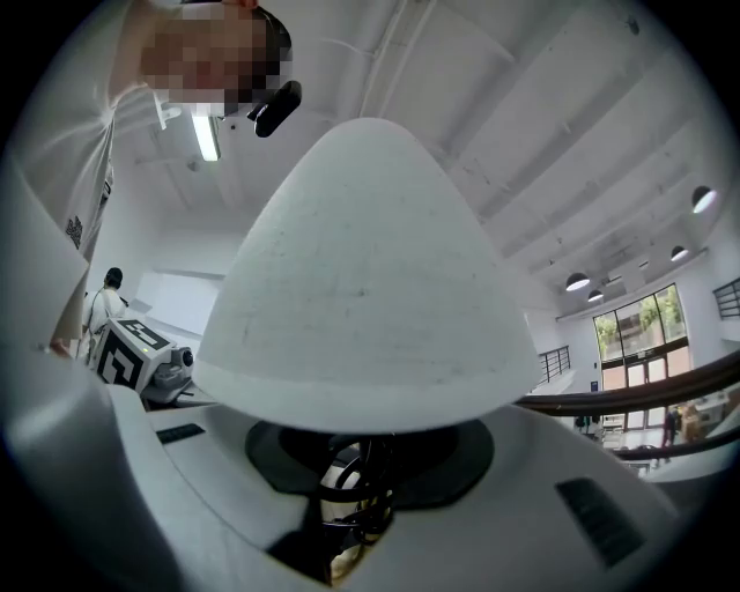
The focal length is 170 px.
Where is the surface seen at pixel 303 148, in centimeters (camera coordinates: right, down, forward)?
(-85.8, -182.5, 171.7)

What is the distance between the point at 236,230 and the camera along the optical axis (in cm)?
217.3

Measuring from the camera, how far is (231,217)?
7.147 feet

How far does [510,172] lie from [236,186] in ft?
13.953

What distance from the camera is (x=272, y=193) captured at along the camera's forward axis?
2256 millimetres

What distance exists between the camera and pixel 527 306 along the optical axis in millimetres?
3986

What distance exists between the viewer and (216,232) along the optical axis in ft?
6.775

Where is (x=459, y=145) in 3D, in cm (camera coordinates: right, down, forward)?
(116.4, -199.4, 175.3)

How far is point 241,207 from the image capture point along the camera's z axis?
7.385ft

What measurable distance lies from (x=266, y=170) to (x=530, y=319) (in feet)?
22.609

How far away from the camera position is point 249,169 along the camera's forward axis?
1.812 m

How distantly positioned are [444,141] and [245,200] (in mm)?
3093

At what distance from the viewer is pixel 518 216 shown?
2740mm

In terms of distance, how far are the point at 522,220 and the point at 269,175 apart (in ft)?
15.182

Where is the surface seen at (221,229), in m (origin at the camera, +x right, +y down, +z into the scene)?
(-2.321, -1.003, 2.098)

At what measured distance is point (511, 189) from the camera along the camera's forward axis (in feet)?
7.475
